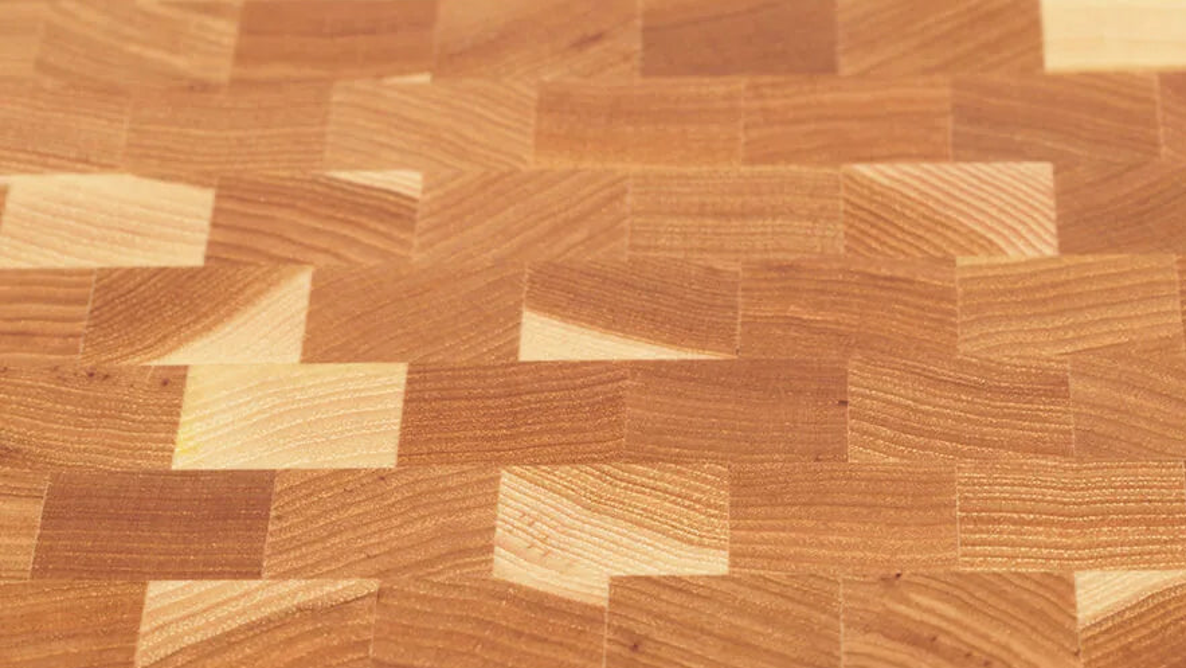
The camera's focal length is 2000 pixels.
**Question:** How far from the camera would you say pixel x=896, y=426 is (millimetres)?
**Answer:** 351

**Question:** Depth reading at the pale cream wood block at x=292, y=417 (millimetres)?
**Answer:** 356

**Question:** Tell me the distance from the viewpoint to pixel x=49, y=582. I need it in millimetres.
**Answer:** 347

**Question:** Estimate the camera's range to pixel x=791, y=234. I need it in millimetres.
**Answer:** 367

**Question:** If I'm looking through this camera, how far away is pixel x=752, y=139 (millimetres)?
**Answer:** 375

